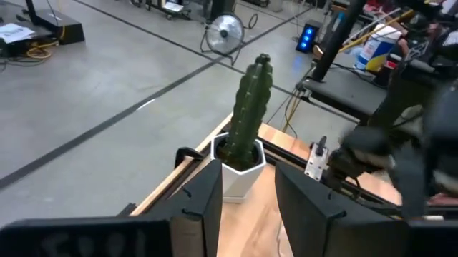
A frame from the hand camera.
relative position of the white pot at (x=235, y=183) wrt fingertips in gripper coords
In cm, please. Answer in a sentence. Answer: Getting the fingertips onto the white pot at (x=235, y=183) requires moving 0.2 cm left, 24.0 cm down and 36.3 cm forward.
